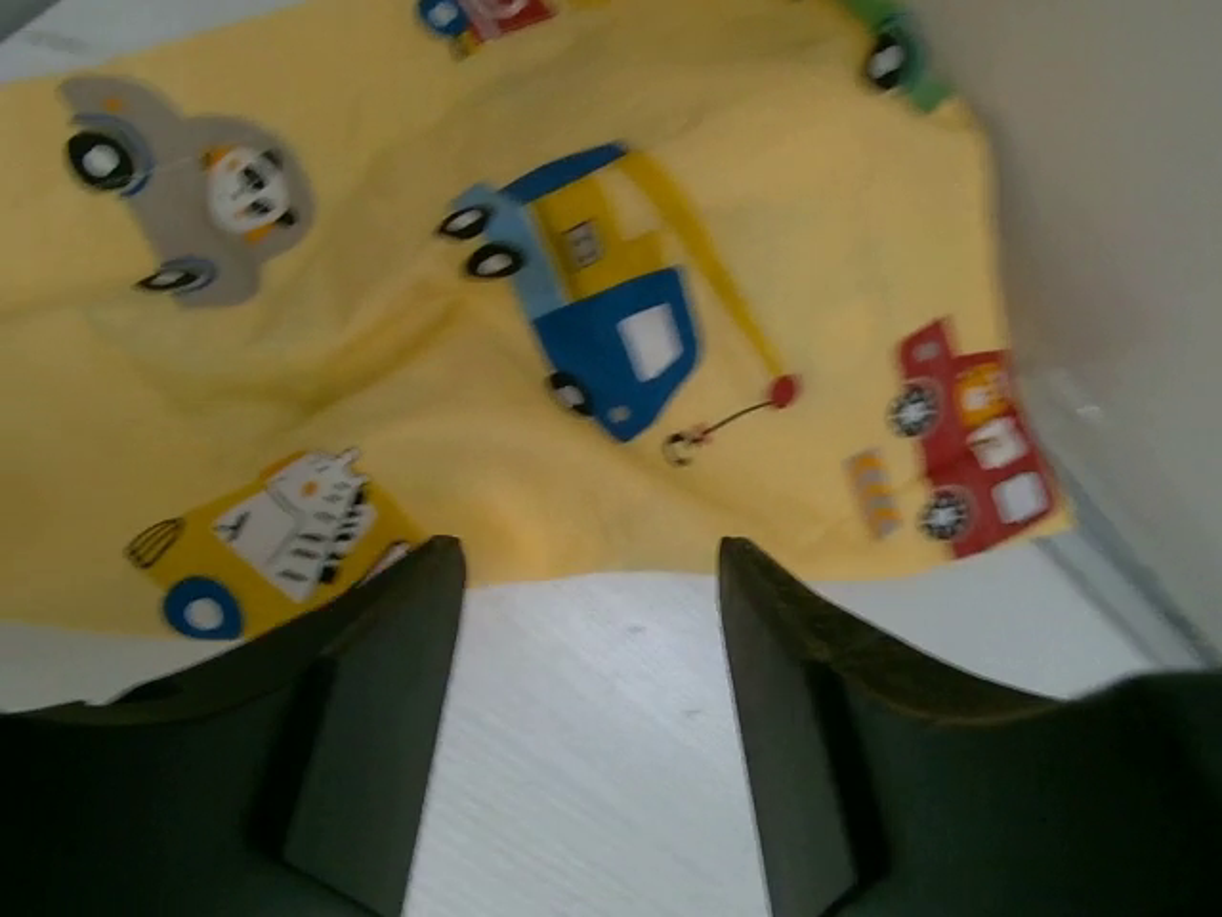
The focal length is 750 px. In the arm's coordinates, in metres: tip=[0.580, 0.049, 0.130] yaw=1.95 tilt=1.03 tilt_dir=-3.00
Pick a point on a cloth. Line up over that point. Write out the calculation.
Cloth: at (613, 285)
Going straight down, the gripper lands at: (502, 548)
Error right in the image ≈ 0.030 m
Error up in the image ≈ 0.078 m
Image right, in the arm's axes = (cos(yaw), sin(yaw)) = (cos(1.95), sin(1.95)) = (-0.370, 0.929)
Image up, in the arm's axes = (-sin(yaw), cos(yaw)) = (-0.929, -0.370)
Move = error right · image right + error up · image up = 0.030 · (-0.370, 0.929) + 0.078 · (-0.929, -0.370) = (-0.084, -0.001) m
New position = tip + move = (0.580, 0.049) + (-0.084, -0.001) = (0.496, 0.048) m
Length of the move = √((-0.084)² + (-0.001)²) = 0.084 m
Lined up before moving (within 0.02 m)? 0.084 ≥ 0.02, so no
